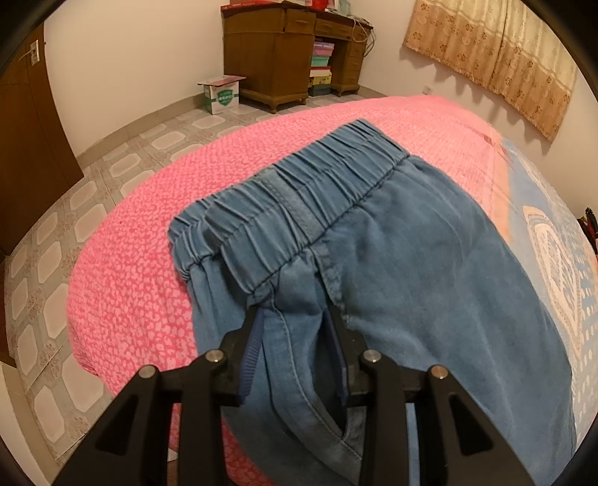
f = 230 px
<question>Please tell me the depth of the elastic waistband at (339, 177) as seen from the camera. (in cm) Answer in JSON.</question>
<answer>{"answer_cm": 12.9}</answer>
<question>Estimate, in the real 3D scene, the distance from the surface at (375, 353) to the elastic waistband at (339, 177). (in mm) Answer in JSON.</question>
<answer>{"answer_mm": 99}</answer>
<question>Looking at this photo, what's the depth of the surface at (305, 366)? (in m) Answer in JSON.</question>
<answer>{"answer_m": 0.095}</answer>
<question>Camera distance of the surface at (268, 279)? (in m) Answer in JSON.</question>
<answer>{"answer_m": 0.108}</answer>
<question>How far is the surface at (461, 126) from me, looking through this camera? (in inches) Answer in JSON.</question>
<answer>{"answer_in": 13.4}</answer>
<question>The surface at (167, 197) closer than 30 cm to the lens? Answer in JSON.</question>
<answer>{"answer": true}</answer>
